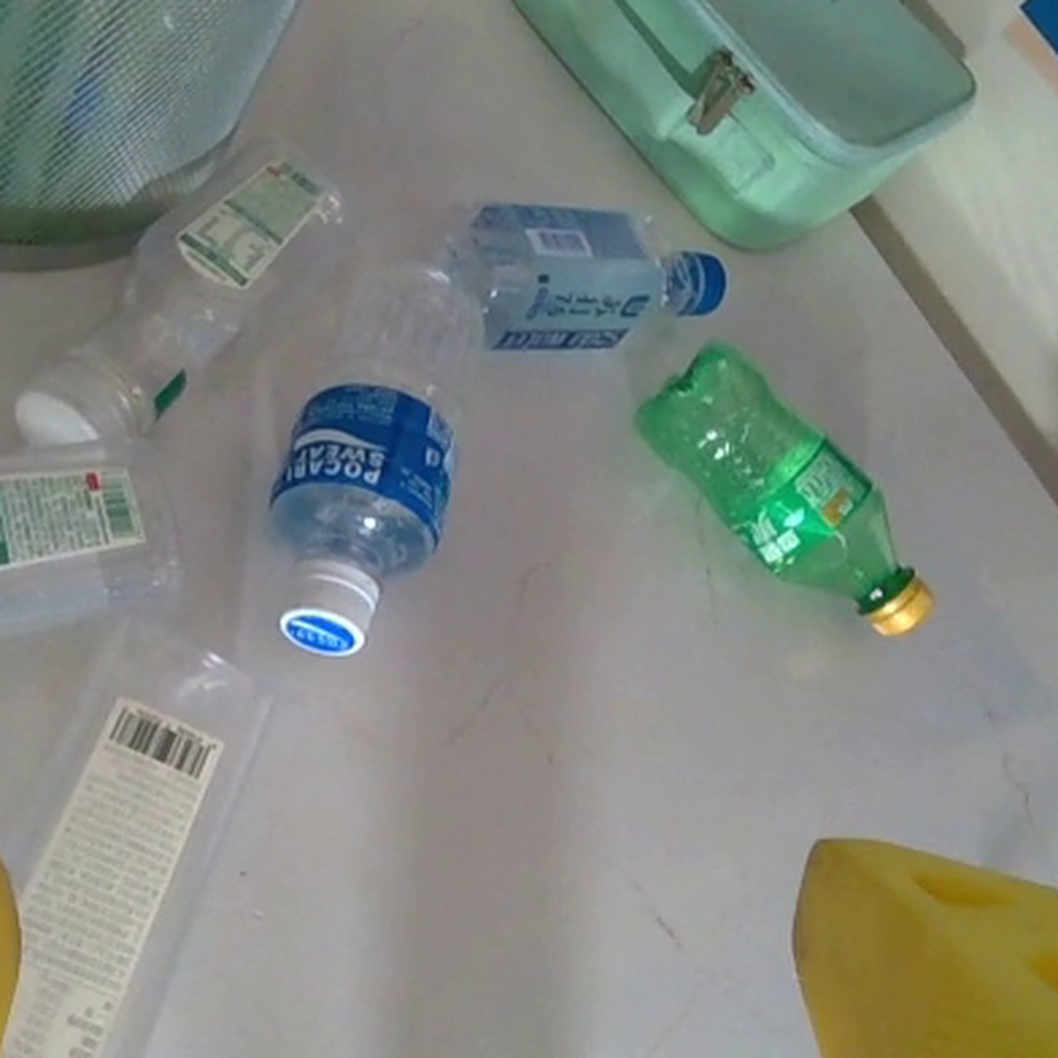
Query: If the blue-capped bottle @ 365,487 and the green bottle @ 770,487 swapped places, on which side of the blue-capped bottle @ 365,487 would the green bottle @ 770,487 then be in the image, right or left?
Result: Left
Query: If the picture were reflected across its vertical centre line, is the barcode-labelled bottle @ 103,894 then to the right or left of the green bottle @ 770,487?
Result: Right
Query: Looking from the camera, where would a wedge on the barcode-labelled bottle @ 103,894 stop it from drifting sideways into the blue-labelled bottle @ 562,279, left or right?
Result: Right
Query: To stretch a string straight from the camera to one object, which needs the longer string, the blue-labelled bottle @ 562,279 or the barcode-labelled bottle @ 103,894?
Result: The blue-labelled bottle
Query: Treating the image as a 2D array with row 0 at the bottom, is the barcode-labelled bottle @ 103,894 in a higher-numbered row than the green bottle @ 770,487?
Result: No
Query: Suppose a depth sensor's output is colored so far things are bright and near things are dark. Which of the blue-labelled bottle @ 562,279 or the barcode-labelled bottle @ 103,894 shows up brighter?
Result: The blue-labelled bottle
